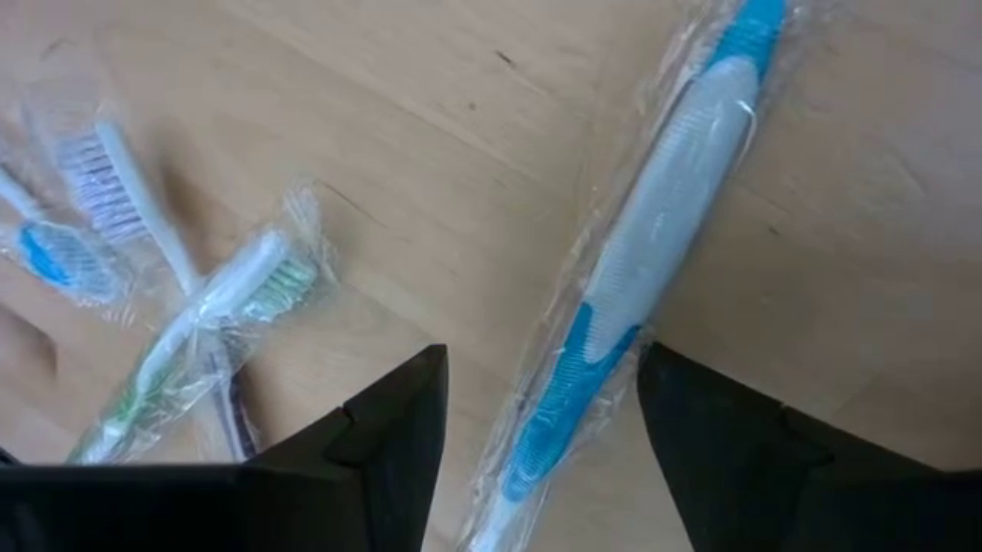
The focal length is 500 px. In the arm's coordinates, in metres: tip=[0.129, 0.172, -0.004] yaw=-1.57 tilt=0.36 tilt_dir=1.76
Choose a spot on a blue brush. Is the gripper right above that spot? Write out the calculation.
Blue brush: at (645, 292)
Going straight down, the gripper lands at: (546, 351)
Error right in the image ≈ 0.019 m
Error up in the image ≈ 0.019 m
Image right, in the arm's axes = (cos(yaw), sin(yaw)) = (cos(-1.57), sin(-1.57)) = (0.001, -1.000)
Image up, in the arm's axes = (-sin(yaw), cos(yaw)) = (1.000, 0.001)
Move = error right × image right + error up × image up = 0.019 × (0.001, -1.000) + 0.019 × (1.000, 0.001) = (0.019, -0.019) m
Target = tip + move = (0.129, 0.172) + (0.019, -0.019) = (0.148, 0.153) m
Length of the move = √(0.019² + (-0.019)²) = 0.027 m
Lined up (within 0.02 m)? 0.027 ≥ 0.02, so no
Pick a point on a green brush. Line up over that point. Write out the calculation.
Green brush: at (191, 321)
Going straight down, the gripper lands at: (546, 351)
Error right in the image ≈ -0.098 m
Error up in the image ≈ -0.006 m, after correcting for the viewing angle (in raw pixels, the point is above the landing spot)
Image right, in the arm's axes = (cos(yaw), sin(yaw)) = (cos(-1.57), sin(-1.57)) = (0.001, -1.000)
Image up, in the arm's axes = (-sin(yaw), cos(yaw)) = (1.000, 0.001)
Move = error right × image right + error up × image up = -0.098 × (0.001, -1.000) + (-0.006) × (1.000, 0.001) = (-0.006, 0.098) m
Target = tip + move = (0.129, 0.172) + (-0.006, 0.098) = (0.123, 0.270) m
Length of the move = √((-0.006)² + 0.098²) = 0.098 m
Lined up before the move (within 0.02 m)? 0.098 ≥ 0.02, so no
